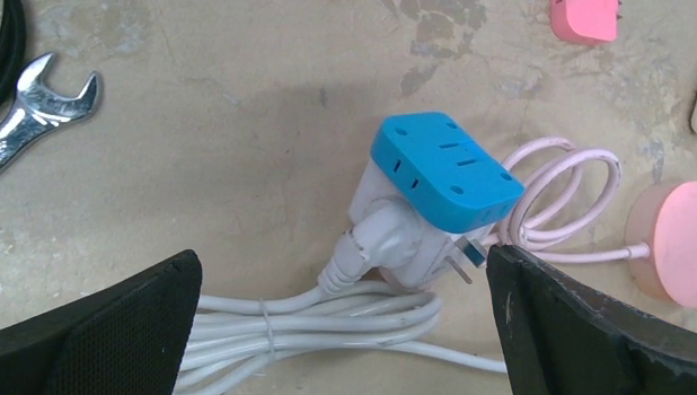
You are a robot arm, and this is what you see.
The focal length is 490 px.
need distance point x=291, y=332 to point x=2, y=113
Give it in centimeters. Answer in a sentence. The real-world distance between point x=291, y=332 and point x=2, y=113 is approximately 17.0 centimeters.
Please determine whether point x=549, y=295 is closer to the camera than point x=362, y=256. Yes
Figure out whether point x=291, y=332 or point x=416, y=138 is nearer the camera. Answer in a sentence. Of point x=291, y=332 and point x=416, y=138, the one nearer the lens is point x=416, y=138.
